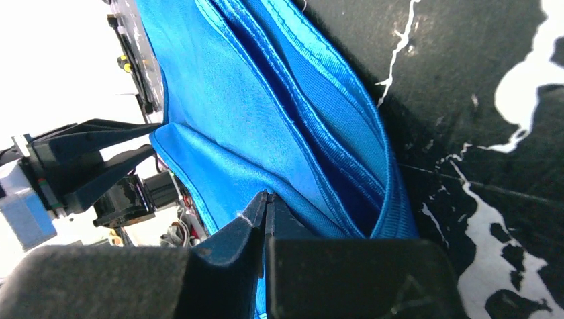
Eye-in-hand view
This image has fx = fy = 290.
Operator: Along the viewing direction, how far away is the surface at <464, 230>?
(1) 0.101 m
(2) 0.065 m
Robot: 2
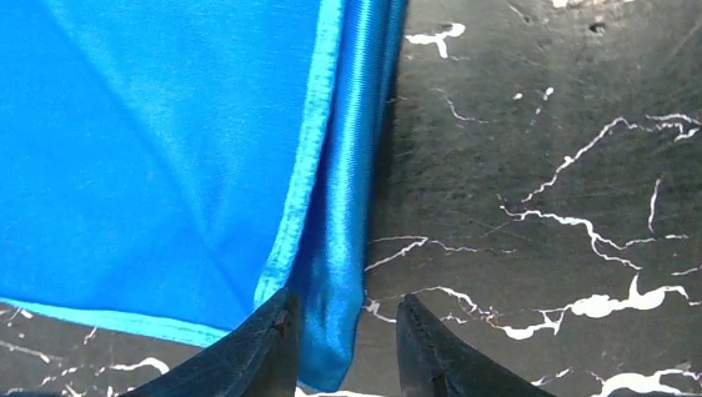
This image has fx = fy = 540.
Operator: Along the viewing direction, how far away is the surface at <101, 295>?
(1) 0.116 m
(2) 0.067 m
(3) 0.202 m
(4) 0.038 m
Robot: 3
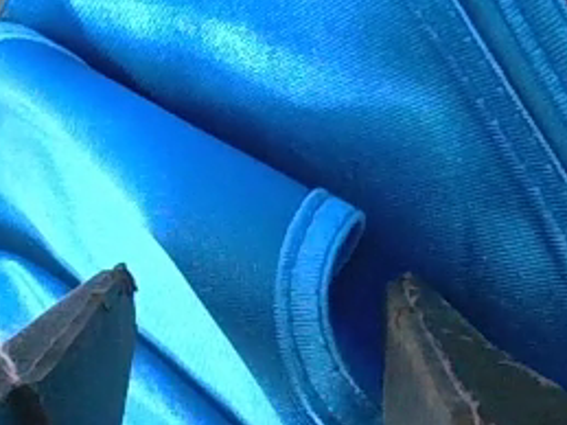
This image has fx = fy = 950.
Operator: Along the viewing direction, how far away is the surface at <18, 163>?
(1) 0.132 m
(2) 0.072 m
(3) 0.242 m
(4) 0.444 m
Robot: 3
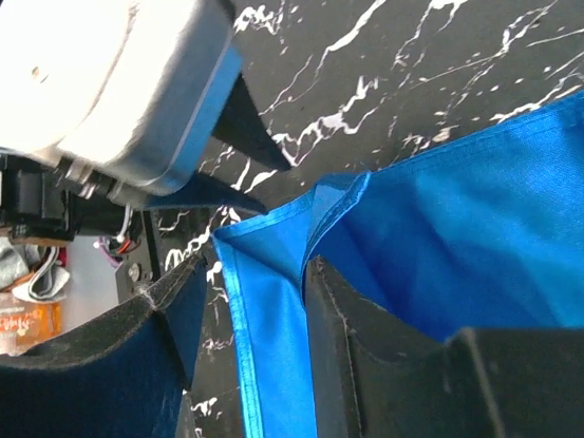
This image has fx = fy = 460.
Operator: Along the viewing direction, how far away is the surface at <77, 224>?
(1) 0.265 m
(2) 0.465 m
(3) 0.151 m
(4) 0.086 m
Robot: 2
